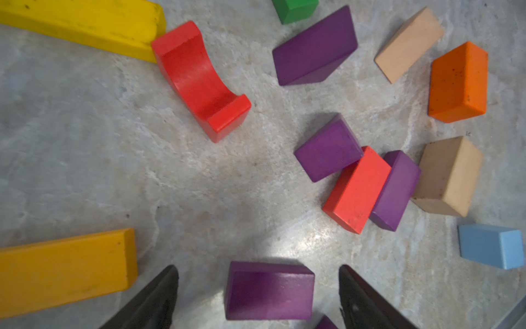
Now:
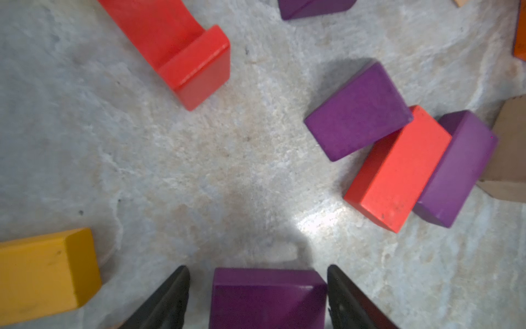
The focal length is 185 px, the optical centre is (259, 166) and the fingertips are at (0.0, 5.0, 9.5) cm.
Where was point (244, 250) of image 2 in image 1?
[250, 248]
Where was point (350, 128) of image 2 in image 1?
[325, 159]
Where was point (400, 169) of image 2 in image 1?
[359, 188]
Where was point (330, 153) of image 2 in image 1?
[312, 176]
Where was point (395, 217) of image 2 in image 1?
[357, 222]
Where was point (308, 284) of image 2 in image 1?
[299, 276]
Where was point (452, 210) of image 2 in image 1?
[396, 218]
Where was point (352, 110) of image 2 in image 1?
[325, 147]
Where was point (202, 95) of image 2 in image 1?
[226, 133]
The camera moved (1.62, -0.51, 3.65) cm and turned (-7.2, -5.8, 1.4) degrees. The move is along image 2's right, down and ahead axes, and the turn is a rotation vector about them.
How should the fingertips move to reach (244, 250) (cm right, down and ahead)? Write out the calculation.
Same point in image 1: (250, 248)
Lens distortion: small
Corrected for the turn = (250, 248) rotated by (7.2, 5.8, -1.4) degrees = (270, 222)
Parallax in y = 222 - 250 = -28 px
Pixels from centre = 222 - 166 = 56 px
Depth = (focal length × move down - pixels from centre × move ahead) / parallax = (185 × (-0.51) - 56 × 3.65) / (-28) = (-94.35 - 204.4) / (-28) = -298.75 / (-28) = 10.7 cm
Right of the camera ≈ -0.9 cm
Down from the camera ≈ 4.5 cm
Offset = (right, down, depth) - fingertips = (-0.9, 4.5, 10.7) - (0.0, 5.0, 9.5) = (-0.9, -0.5, 1.2) cm
Between the fingers? maybe
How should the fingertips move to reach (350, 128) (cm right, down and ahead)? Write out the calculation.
Same point in image 1: (325, 159)
Lens distortion: small
Corrected for the turn = (325, 159) rotated by (7.2, 5.8, -1.4) degrees = (348, 133)
Parallax in y = 133 - 128 = 5 px, too small to triangulate
Estimated depth ≈ 9.3 cm
Right of the camera = (x - centre x) × depth / focal length = (350 - 259) × 9.3 / 185 = 4.6 cm
Down from the camera = (y - centre y) × depth / focal length = (128 - 166) × 9.3 / 185 = -1.9 cm
Offset = (right, down, depth) - fingertips = (4.6, -1.9, 9.3) - (0.0, 5.0, 9.5) = (4.6, -6.9, -0.2) cm
Between the fingers? no
